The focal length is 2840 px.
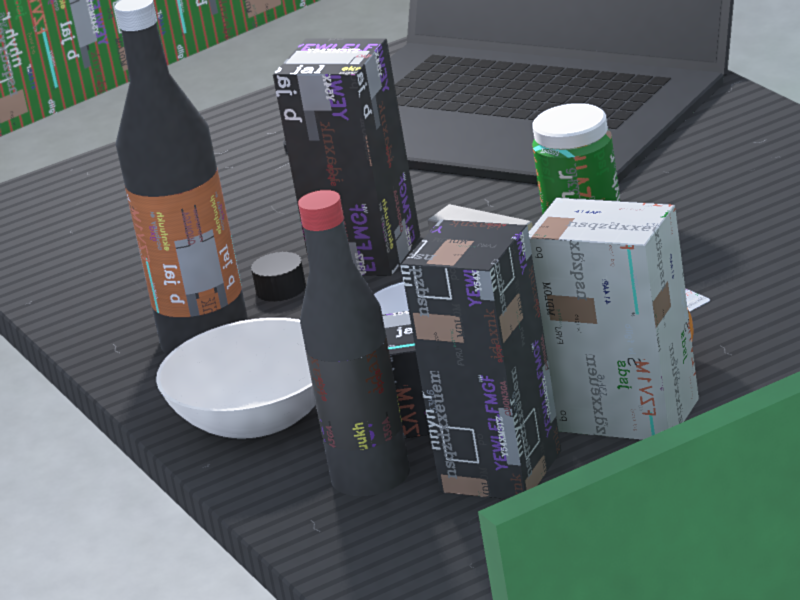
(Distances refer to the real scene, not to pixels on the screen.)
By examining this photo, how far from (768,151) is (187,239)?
0.552 m

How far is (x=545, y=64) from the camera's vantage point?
2.727 metres

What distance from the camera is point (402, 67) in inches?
109.23

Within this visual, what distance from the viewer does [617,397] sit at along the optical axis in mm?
2101

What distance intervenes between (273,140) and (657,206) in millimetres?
699

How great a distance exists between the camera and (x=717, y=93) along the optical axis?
2635 millimetres

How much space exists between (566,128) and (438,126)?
0.288 metres

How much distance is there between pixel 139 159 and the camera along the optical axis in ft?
7.391

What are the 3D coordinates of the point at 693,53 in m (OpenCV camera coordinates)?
(0.275, -0.231, 2.660)

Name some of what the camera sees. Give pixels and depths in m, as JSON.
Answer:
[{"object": "laptop", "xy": [546, 62], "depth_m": 2.730}, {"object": "box", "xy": [614, 317], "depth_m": 2.067}]

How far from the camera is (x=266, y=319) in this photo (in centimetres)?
227.1

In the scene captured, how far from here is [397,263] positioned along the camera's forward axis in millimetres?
2421

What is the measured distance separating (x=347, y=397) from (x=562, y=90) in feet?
2.245

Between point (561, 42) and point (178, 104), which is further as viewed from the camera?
point (561, 42)

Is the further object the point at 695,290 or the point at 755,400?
the point at 695,290

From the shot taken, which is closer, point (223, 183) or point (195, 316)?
point (195, 316)

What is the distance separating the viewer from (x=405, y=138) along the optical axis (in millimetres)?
2626

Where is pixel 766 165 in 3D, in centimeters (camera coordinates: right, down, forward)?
(32.1, -11.8, 248.6)
